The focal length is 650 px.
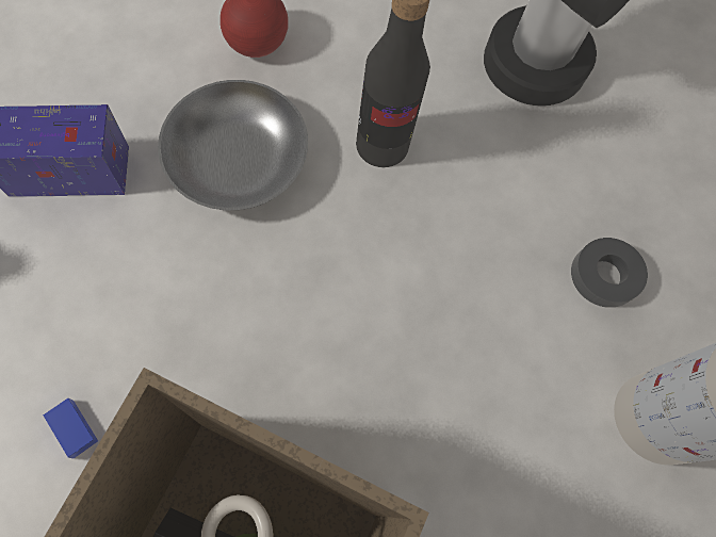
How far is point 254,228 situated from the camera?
27.04 inches

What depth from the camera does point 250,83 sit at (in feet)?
2.33

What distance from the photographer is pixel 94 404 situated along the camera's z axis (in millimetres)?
611

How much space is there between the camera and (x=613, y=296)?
66.7 centimetres

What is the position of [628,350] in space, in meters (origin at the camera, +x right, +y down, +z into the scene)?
(0.269, 0.082, 0.669)

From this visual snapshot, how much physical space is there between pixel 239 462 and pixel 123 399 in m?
0.13

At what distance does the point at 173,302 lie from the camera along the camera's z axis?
0.65 m

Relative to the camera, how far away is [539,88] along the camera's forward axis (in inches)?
28.89

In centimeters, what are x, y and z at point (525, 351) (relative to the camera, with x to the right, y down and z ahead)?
(16.7, 8.3, 66.1)

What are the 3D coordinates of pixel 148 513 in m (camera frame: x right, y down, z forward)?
(-0.185, 0.216, 0.558)

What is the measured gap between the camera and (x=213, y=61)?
758 mm

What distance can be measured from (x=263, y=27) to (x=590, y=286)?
17.44 inches

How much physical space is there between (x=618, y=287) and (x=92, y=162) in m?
0.54

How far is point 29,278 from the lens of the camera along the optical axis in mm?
650

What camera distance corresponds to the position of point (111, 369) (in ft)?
2.05
